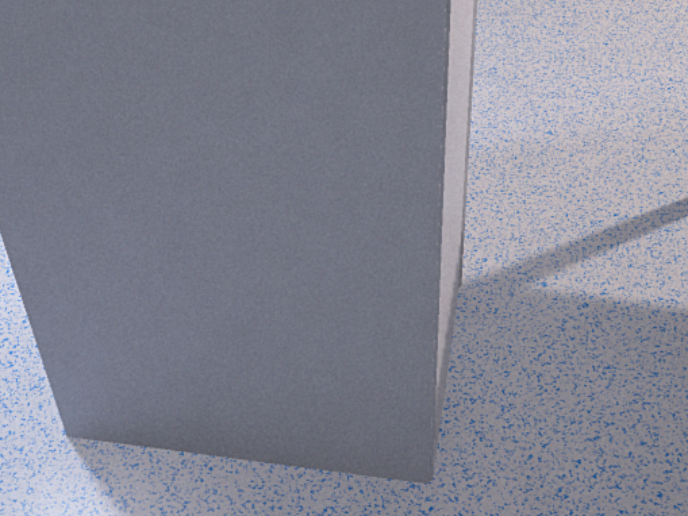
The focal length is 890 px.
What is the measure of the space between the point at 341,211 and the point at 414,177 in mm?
59

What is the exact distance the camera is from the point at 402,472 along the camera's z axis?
0.77 m

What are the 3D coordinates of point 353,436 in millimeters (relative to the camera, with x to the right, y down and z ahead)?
(8, 152, 757)

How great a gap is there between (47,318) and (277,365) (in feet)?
0.65

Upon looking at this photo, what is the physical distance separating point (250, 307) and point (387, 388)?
0.13 metres

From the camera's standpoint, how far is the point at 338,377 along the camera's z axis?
71.7 cm

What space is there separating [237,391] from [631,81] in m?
0.90

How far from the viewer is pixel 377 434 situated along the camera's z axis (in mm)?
749

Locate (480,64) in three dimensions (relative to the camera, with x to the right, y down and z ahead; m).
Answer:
(0.219, -0.312, 1.434)

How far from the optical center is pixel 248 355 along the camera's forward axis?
72.2 cm

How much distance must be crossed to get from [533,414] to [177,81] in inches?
18.25

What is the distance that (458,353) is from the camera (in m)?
0.90

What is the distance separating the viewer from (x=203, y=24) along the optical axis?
55.1 centimetres

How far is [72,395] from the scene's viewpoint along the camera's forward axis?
0.79 meters

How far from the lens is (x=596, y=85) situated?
4.459ft

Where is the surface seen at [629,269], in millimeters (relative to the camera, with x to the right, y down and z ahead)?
(319, 13, 1002)

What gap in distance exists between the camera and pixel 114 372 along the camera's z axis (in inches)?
30.10
